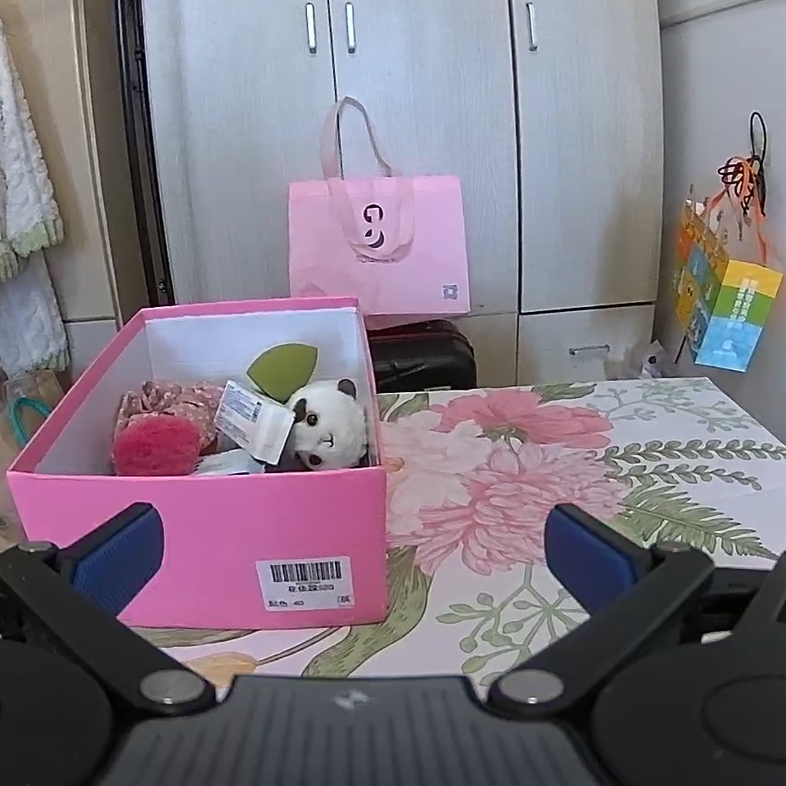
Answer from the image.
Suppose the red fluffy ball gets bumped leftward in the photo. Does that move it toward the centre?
no

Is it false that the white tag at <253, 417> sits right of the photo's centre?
yes

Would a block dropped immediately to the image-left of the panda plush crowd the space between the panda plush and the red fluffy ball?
yes

